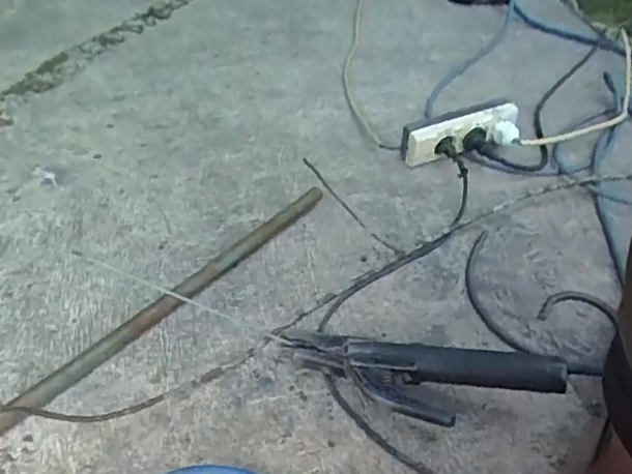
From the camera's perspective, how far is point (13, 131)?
933mm

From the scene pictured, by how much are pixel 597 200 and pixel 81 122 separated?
2.659 feet

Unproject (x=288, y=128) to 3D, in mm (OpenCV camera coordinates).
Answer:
(-48, -191, 1069)

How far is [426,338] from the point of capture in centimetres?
68.6

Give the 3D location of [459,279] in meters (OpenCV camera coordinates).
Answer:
(0.181, 0.054, 0.766)

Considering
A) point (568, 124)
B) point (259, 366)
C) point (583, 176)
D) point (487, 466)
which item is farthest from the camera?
point (568, 124)

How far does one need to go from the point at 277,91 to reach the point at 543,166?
0.507m

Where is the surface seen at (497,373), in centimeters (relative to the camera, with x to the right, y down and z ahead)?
(17.0, 12.7, 56.7)

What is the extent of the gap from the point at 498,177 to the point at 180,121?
51.4 cm

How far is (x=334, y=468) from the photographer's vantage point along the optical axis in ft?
1.816

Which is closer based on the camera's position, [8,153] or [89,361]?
[89,361]

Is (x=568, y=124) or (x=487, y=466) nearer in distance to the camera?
(x=487, y=466)

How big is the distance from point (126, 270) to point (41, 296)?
0.099m

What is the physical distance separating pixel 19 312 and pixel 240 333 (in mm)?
248

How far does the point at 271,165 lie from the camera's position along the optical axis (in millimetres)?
945

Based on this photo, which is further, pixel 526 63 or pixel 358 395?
pixel 526 63

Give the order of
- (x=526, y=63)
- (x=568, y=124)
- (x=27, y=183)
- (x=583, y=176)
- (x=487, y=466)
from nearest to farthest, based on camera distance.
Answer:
1. (x=487, y=466)
2. (x=27, y=183)
3. (x=583, y=176)
4. (x=568, y=124)
5. (x=526, y=63)

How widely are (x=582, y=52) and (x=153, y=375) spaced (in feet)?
3.999

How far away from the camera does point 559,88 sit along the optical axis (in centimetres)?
125.0

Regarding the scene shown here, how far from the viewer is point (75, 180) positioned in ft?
2.813

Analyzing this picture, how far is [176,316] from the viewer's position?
0.676m

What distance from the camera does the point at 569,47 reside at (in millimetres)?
1391

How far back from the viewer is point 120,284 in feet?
2.360
